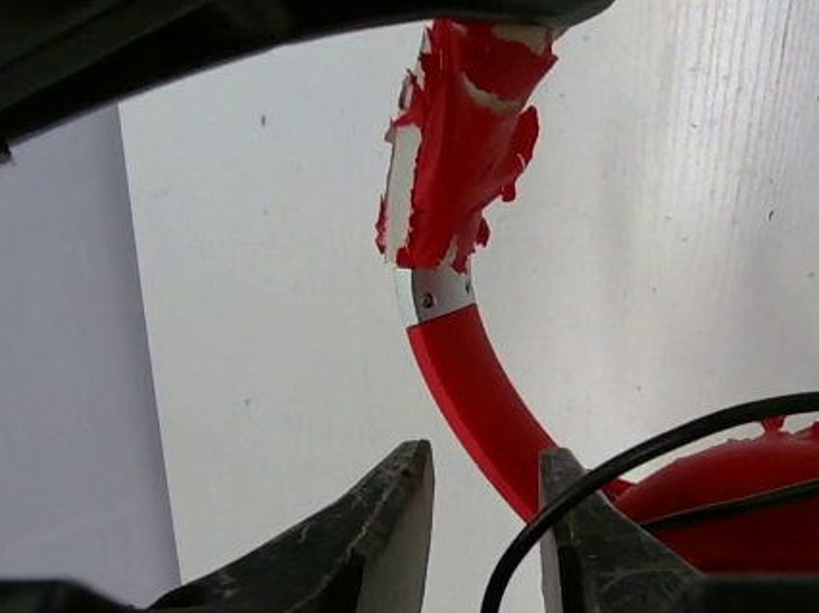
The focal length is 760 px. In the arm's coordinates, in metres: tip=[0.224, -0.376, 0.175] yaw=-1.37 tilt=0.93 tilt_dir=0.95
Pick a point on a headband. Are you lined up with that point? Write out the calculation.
Headband: pixel (468, 391)
Where the gripper would land if it went straight down: (805, 339)
Offset right in the picture ≈ -0.026 m
Offset up in the picture ≈ 0.005 m, after correcting for the viewing angle (in raw pixels, the point is below the landing spot)
Picture right, in the arm's axes = (cos(yaw), sin(yaw)) = (cos(-1.37), sin(-1.37)) = (0.199, -0.980)
Picture up, in the arm's axes = (-sin(yaw), cos(yaw)) = (0.980, 0.199)
Move = offset right * picture right + offset up * picture up = -0.026 * (0.199, -0.980) + 0.005 * (0.980, 0.199) = (0.000, 0.026) m
Target = tip + move = (0.224, -0.376) + (0.000, 0.026) = (0.224, -0.350) m
Length of the move = sqrt(0.000^2 + 0.026^2) = 0.026 m
Lined up (within 0.02 m)? 0.026 >= 0.02, so no
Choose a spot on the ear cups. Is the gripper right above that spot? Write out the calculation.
Ear cups: pixel (814, 504)
Where the gripper would land if it went straight down: (805, 339)
Offset right in the picture ≈ 0.057 m
Offset up in the picture ≈ 0.002 m
Picture right, in the arm's axes = (cos(yaw), sin(yaw)) = (cos(-1.37), sin(-1.37)) = (0.199, -0.980)
Picture up, in the arm's axes = (-sin(yaw), cos(yaw)) = (0.980, 0.199)
Move = offset right * picture right + offset up * picture up = 0.057 * (0.199, -0.980) + 0.002 * (0.980, 0.199) = (0.013, -0.055) m
Target = tip + move = (0.224, -0.376) + (0.013, -0.055) = (0.237, -0.431) m
Length of the move = sqrt(0.013^2 + (-0.055)^2) = 0.057 m
Lined up (within 0.02 m)? 0.057 >= 0.02, so no
